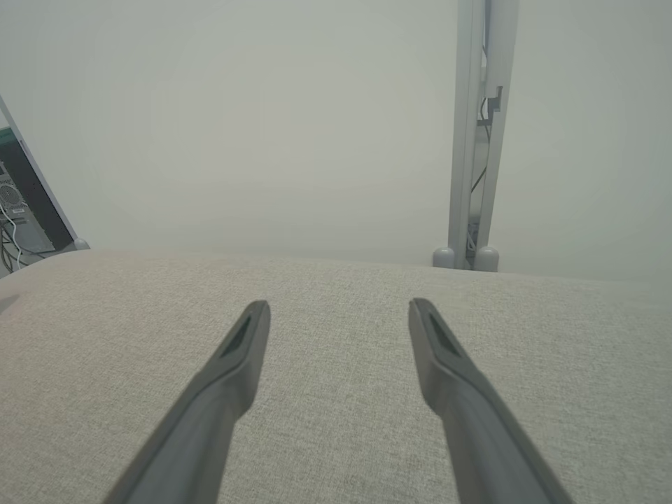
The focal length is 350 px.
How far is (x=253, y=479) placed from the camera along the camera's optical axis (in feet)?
0.592

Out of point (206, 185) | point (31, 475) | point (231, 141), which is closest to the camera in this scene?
point (31, 475)

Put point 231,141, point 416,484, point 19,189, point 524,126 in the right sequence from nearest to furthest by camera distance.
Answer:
point 416,484, point 524,126, point 231,141, point 19,189

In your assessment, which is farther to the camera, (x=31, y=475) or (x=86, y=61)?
(x=86, y=61)

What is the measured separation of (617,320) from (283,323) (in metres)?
0.272

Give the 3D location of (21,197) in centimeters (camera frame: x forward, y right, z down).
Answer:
(141.8, -131.3, -23.1)

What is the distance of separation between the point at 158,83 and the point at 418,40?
0.475 metres

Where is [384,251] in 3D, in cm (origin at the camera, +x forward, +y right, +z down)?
(69.7, 9.6, -0.1)

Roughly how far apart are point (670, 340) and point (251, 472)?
11.92 inches

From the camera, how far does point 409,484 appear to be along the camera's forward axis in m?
0.169

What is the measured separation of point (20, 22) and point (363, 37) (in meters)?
0.691

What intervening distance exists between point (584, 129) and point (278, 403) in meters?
0.556

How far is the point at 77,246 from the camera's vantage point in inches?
37.73

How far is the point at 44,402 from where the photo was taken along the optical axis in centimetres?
25.0

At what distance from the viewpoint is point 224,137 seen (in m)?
0.681

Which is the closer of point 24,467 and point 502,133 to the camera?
point 24,467

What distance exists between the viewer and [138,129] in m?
0.729

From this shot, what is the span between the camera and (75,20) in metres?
0.648

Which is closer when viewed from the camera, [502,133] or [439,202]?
[502,133]

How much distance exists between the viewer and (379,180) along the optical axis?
0.631m

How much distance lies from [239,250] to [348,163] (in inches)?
13.59

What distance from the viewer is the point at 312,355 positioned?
260 mm

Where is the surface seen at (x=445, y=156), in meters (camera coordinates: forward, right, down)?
(0.579, 0.178, -0.156)
